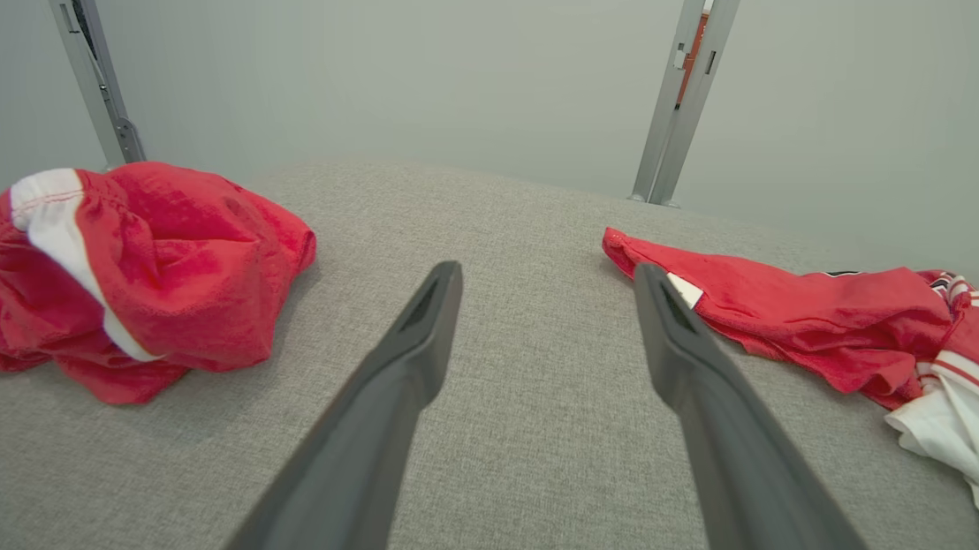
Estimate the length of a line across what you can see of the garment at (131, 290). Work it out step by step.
Physical size ≈ 12.0 cm
Edges: (104, 401), (163, 164)
Size in the image = √((163 − 104)² + (401 − 164)²) = 244 px
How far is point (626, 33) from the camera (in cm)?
67.2
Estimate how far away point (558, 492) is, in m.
0.193
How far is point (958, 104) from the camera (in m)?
0.665
